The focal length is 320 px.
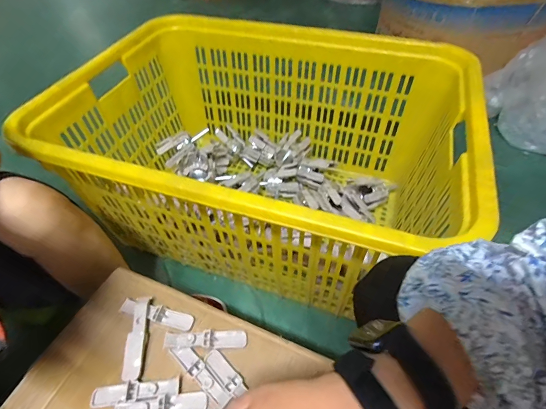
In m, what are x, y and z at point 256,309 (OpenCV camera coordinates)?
(-0.038, 0.247, 0.754)

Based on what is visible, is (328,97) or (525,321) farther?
(328,97)

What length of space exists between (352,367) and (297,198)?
2.278ft

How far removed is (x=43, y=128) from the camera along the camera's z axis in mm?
622

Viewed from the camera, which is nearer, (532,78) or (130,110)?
(130,110)

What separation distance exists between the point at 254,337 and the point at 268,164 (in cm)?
69.3

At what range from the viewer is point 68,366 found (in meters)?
0.387

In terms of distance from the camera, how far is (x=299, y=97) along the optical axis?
0.929 m

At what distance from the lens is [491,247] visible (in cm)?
33.0

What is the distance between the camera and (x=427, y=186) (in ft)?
2.276

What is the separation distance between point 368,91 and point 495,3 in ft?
2.010

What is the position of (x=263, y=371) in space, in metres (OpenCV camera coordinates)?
(-0.011, 0.194, 0.375)

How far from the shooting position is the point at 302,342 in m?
0.701

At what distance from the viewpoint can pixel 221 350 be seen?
1.279ft

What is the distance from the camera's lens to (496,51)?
3.812 ft

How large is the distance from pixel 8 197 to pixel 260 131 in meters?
0.724

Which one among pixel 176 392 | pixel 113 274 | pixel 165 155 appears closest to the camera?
pixel 176 392

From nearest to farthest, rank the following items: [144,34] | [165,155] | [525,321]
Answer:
[525,321] → [144,34] → [165,155]

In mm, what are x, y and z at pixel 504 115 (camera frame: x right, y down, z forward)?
(803, -309, 1126)

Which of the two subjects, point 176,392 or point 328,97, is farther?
point 328,97

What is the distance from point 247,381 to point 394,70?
2.459ft

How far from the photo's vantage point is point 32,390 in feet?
1.210

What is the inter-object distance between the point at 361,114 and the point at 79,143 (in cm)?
71.8
